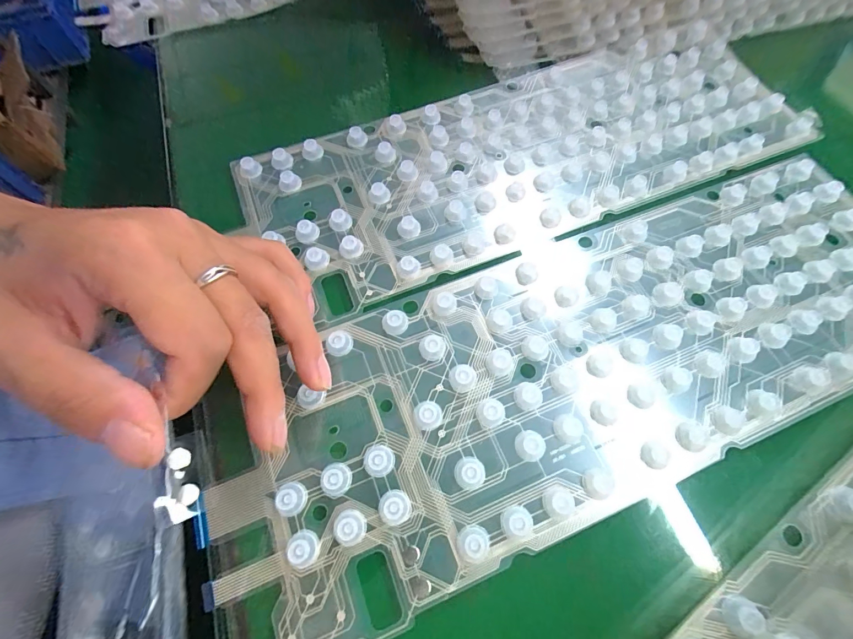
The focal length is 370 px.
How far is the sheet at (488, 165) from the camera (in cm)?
21.9
